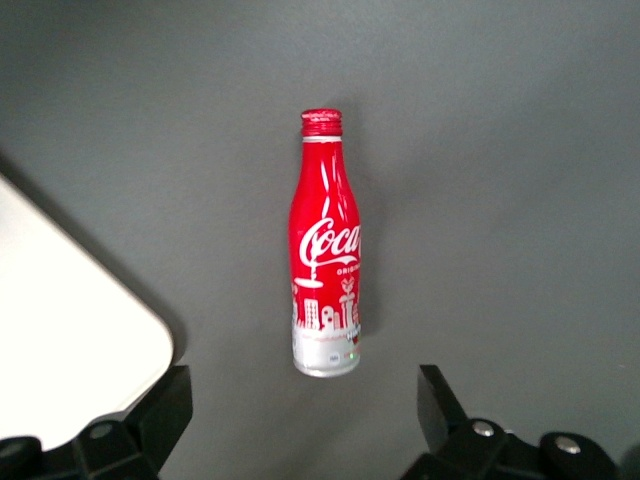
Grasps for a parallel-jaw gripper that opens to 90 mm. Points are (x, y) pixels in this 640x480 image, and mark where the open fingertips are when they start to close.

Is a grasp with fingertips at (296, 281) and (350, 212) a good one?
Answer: No

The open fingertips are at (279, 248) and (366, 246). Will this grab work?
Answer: Yes

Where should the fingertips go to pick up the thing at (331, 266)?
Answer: [[275, 243], [370, 242]]

